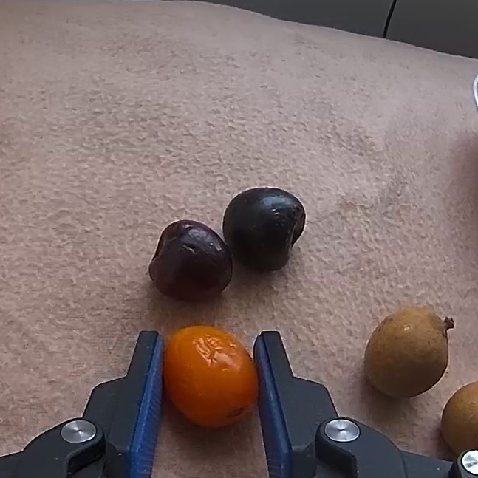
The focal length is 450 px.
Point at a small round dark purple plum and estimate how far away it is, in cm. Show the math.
Position in the image: (191, 258)
Opposite edges: (156, 248), (231, 278)
Apparent size = √((231 − 156)² + (278 − 248)²) = 81 px
True size ≈ 2.4 cm
Distance = focal length × true size ÷ apparent size = 450 × 2.4 ÷ 81 = 13.3 cm
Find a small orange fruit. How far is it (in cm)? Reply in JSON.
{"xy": [212, 382], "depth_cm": 10.7}
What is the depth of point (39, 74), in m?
0.19
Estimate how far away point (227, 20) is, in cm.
25.7
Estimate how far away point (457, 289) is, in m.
0.16
